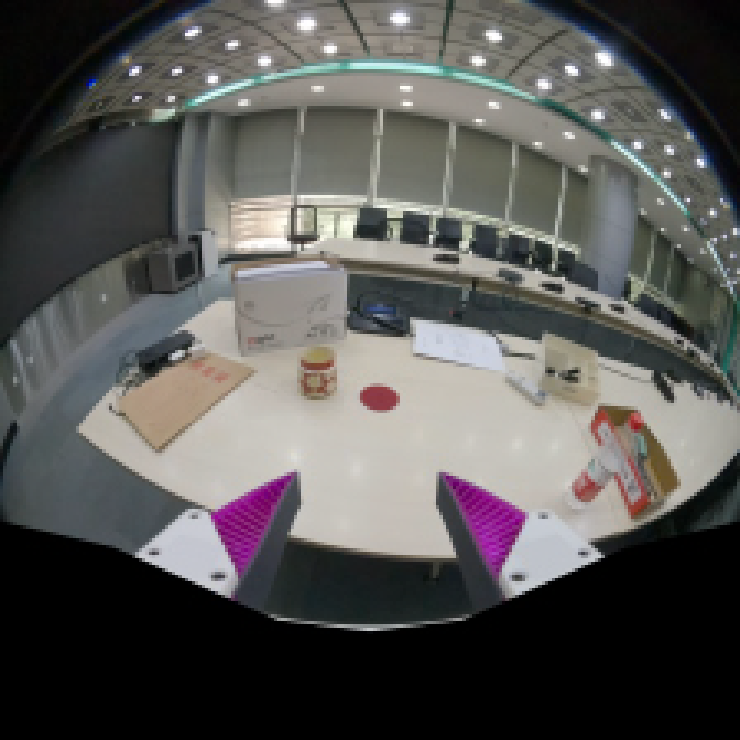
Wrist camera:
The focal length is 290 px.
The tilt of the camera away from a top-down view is 56 deg.
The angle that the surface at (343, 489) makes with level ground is 0 deg.
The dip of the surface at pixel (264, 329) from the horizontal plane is 89 deg.
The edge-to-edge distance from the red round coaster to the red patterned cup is 6.1 cm.
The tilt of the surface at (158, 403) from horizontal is 3 deg.
